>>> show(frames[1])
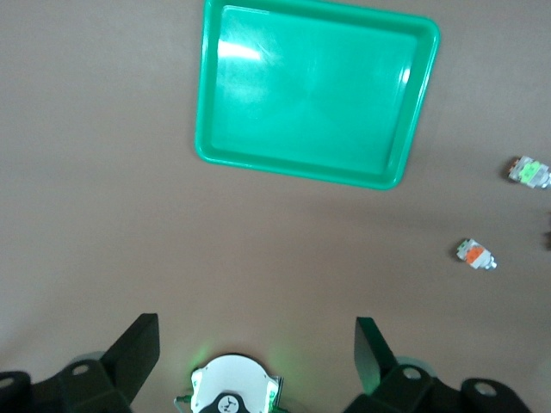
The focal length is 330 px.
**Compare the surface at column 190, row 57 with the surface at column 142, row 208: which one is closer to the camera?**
the surface at column 190, row 57

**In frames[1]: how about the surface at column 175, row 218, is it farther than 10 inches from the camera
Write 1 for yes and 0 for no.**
1

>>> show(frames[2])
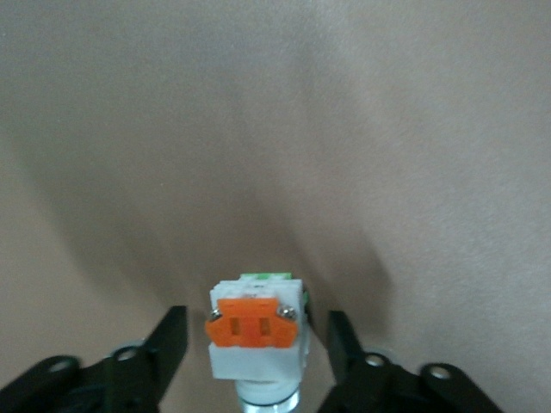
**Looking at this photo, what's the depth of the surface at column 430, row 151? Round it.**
about 5 inches

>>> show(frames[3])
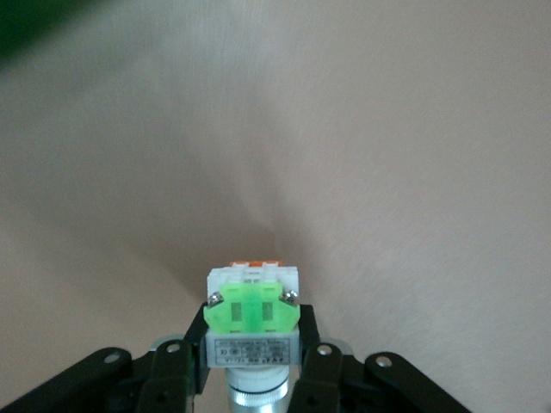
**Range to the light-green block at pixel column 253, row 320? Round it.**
about 5 inches

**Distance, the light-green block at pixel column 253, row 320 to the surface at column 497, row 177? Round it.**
about 6 inches

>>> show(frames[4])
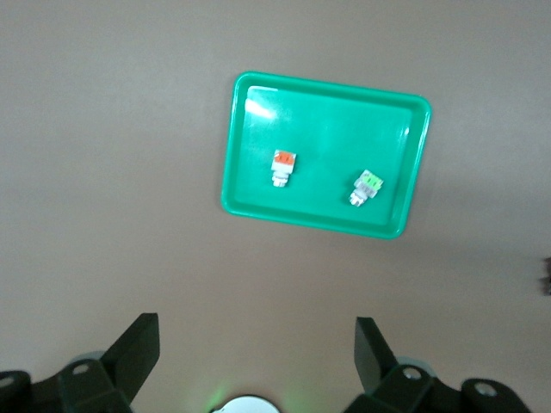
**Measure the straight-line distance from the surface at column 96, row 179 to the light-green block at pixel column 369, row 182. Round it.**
about 20 inches

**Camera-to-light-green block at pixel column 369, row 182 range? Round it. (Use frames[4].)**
about 23 inches

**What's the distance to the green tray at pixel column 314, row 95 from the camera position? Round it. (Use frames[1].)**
about 21 inches

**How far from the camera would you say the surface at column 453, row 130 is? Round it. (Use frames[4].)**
about 23 inches

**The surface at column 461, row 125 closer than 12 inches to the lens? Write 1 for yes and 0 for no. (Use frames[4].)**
0

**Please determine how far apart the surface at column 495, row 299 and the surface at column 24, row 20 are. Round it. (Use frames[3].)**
about 11 inches

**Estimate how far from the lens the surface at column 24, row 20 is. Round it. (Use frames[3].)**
about 7 inches

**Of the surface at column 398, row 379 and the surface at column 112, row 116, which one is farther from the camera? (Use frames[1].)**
the surface at column 112, row 116

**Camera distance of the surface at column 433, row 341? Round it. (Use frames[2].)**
about 5 inches

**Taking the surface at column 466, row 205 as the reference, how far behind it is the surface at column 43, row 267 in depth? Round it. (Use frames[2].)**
about 2 inches

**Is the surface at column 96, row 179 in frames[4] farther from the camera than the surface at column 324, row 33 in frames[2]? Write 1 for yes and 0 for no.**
1

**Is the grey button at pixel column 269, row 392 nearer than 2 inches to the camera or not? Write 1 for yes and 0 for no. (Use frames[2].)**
0

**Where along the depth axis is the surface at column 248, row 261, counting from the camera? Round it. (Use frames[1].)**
about 25 inches

